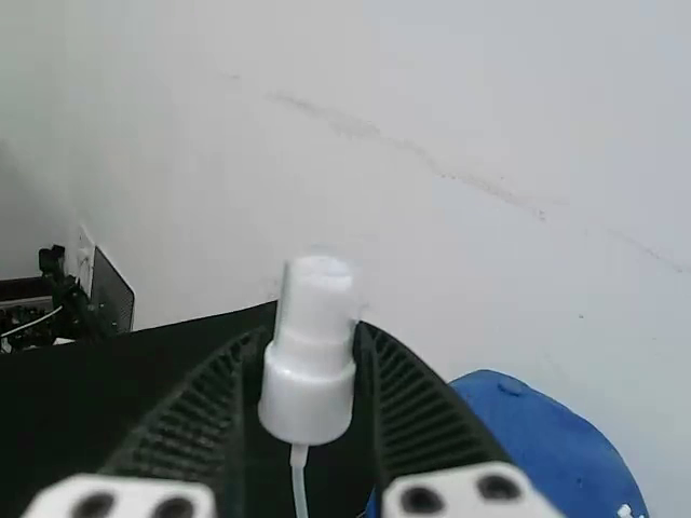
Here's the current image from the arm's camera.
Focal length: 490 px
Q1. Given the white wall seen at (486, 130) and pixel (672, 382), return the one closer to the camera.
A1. Pixel (672, 382)

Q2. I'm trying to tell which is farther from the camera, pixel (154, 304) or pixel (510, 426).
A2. Pixel (154, 304)

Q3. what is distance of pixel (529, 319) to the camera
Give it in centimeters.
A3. 43.4 cm

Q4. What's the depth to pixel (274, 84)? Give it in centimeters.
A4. 66.6 cm

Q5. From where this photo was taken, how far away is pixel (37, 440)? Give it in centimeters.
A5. 35.9 cm

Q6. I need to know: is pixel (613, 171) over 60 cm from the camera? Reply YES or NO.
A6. NO

